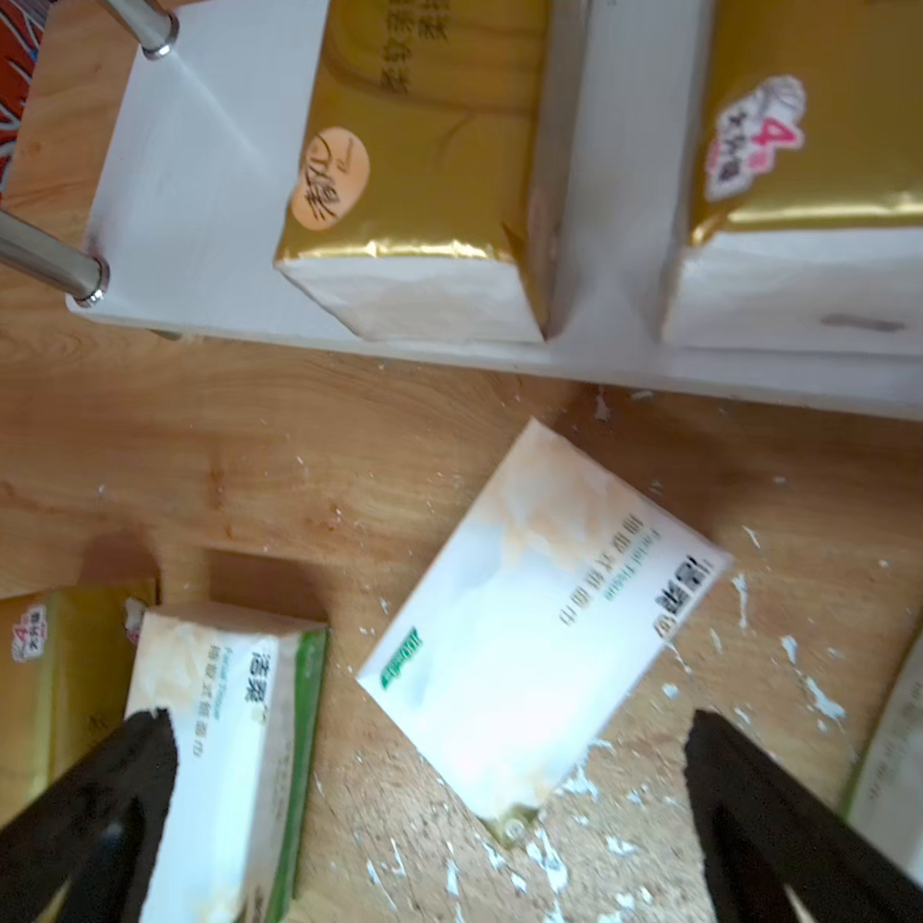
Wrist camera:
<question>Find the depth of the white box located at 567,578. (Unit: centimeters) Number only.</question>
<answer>20.4</answer>
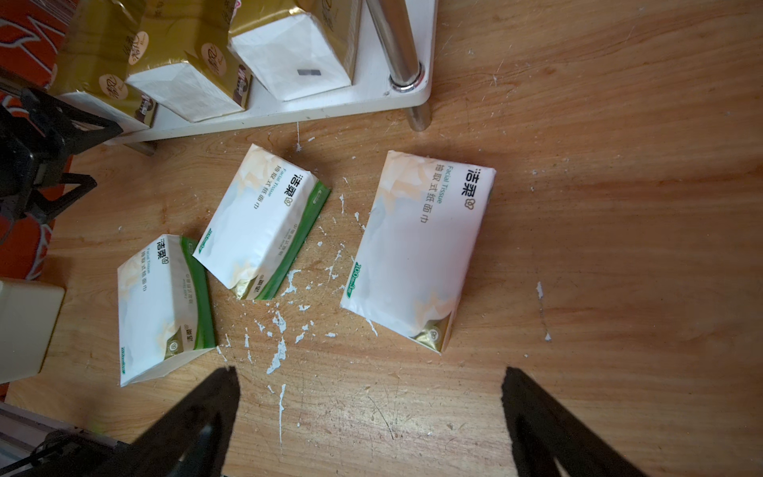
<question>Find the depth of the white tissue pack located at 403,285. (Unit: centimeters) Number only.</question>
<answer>20.1</answer>
